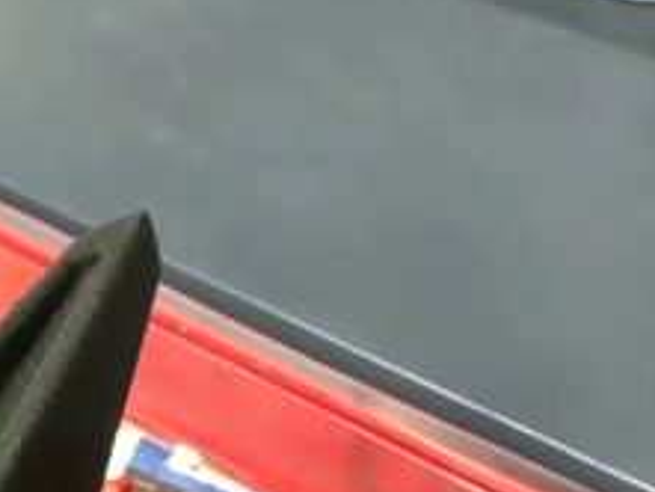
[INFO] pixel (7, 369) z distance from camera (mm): 98
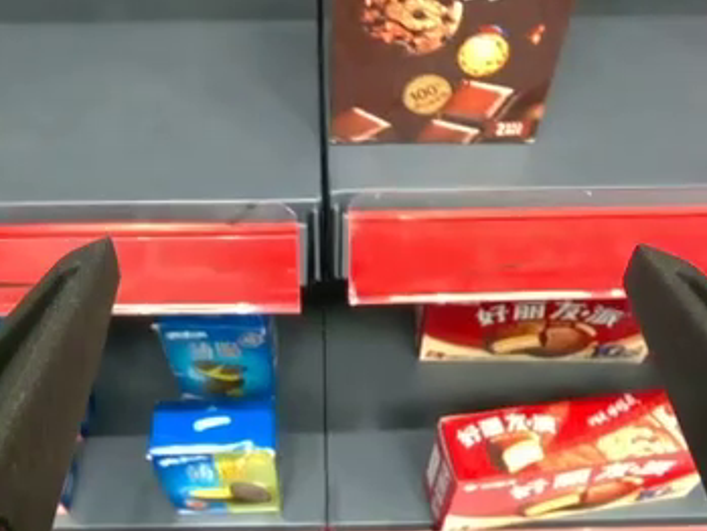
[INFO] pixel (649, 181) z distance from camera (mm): 274
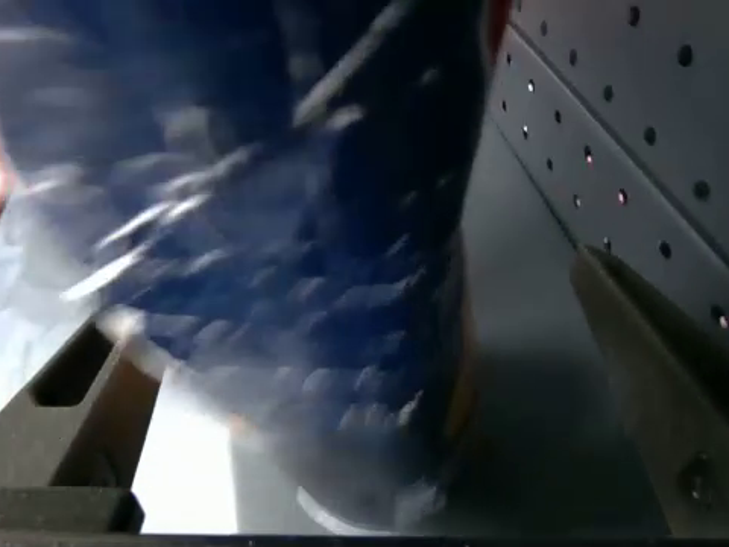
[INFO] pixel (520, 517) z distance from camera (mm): 153
